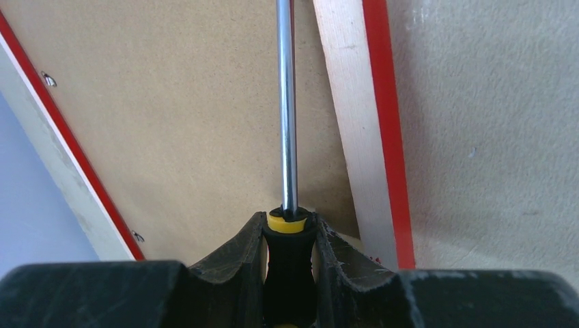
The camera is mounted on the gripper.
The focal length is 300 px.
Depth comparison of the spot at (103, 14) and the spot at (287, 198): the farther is the spot at (103, 14).
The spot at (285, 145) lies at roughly 0.122 m from the camera.
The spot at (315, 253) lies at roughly 0.120 m from the camera.
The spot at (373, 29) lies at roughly 0.092 m from the camera.
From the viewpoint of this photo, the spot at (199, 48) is 0.154 m away.
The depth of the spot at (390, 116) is 0.108 m.
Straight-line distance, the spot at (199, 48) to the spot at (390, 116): 0.106 m.
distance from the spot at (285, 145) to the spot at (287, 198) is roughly 0.022 m
